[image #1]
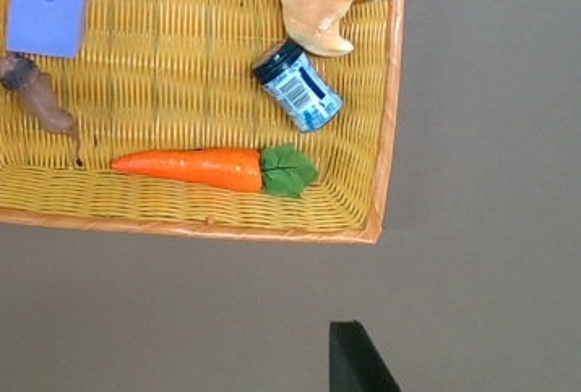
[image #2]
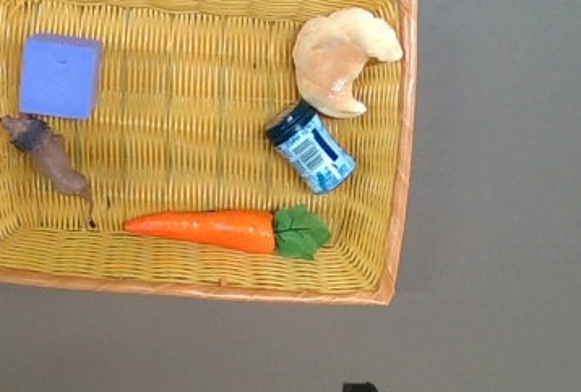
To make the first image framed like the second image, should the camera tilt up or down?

Up

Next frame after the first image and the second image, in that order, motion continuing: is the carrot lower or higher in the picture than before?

Lower

